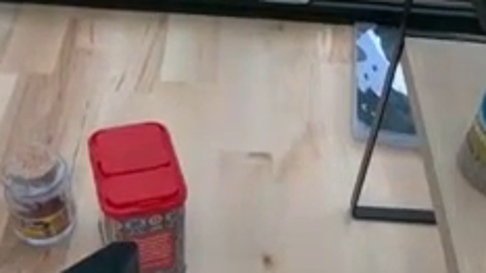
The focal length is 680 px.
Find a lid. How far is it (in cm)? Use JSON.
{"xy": [134, 159], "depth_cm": 38.6}
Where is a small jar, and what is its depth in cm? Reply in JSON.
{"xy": [36, 176], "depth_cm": 40.0}
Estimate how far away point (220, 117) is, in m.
0.535
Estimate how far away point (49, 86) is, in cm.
54.2
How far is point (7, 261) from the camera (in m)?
0.427
